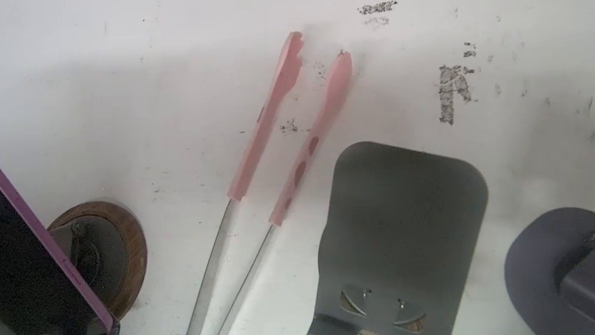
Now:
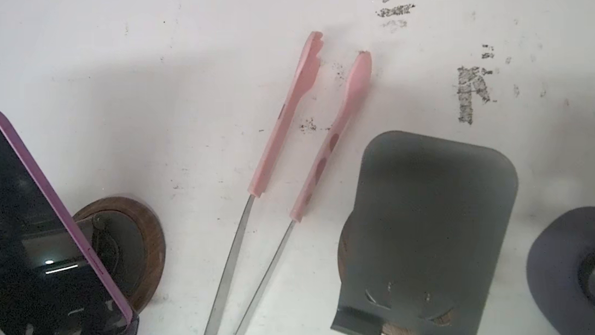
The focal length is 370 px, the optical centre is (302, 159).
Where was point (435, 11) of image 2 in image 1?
[417, 8]
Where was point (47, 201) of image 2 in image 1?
[18, 214]
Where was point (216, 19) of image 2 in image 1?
[196, 17]
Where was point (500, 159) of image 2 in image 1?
[470, 171]
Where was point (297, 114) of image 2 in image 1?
[278, 116]
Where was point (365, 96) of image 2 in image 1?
[345, 97]
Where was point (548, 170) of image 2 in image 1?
[527, 171]
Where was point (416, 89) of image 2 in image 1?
[397, 89]
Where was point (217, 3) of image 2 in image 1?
[197, 0]
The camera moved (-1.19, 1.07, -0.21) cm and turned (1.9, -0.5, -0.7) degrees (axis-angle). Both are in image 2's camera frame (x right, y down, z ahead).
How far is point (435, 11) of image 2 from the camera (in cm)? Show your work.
Match in image 1: (417, 8)
Lens distortion: small, but non-square pixels can throw off triangulation
Depth ≈ 30.6 cm
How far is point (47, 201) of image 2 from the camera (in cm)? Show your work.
Match in image 1: (18, 214)
Lens distortion: small
Corrected for the turn = (18, 214) rotated by (-1.9, 0.5, 0.7) degrees = (21, 223)
Disparity in x = 21 − 47 = -26 px
Pixels from centre = 21 − 302 = -281 px
Depth = (focal length × move right − pixels from centre × move ahead) / disparity = (370 × (-1.19) − (-281) × (-0.21)) / (-26) = (-440.3 − 59.01) / (-26) = -499.31 / (-26) = 19.2 cm
